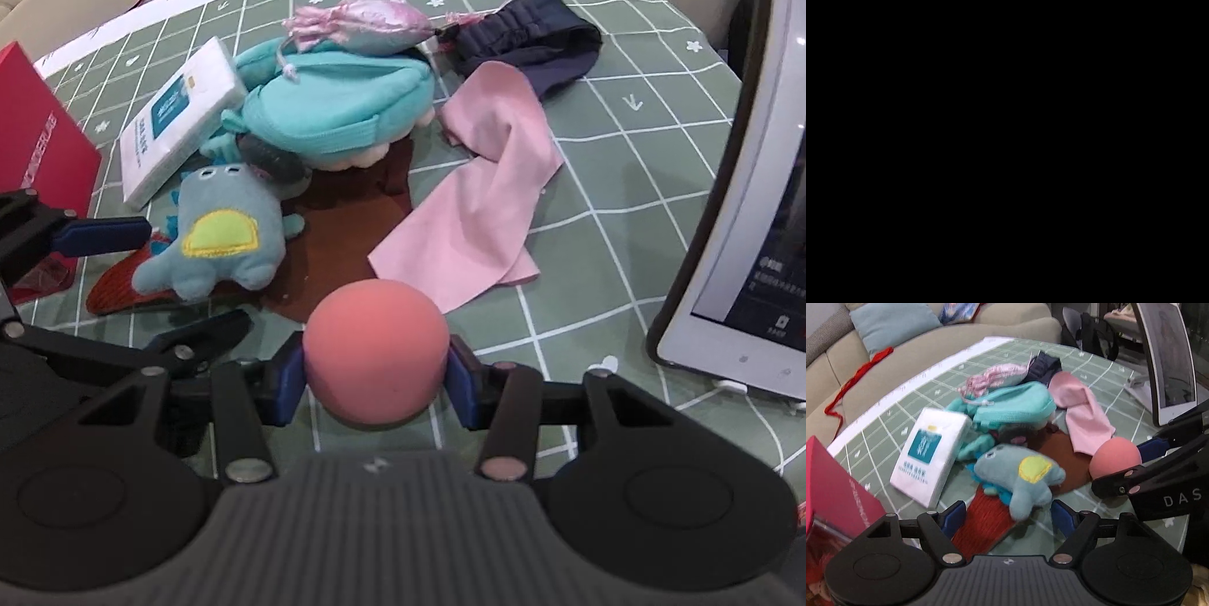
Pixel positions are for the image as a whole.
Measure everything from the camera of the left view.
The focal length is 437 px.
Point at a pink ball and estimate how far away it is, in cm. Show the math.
Location: (377, 353)
Endpoints: (304, 361), (449, 343)
Apparent size = √((449 − 304)² + (361 − 343)²) = 146 px
Physical size ≈ 4.6 cm
Distance from the camera = focal length × physical size / apparent size = 437 × 4.6 / 146 = 13.8 cm
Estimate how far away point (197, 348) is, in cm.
14.8
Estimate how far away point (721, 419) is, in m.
0.130
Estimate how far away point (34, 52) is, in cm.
47.4
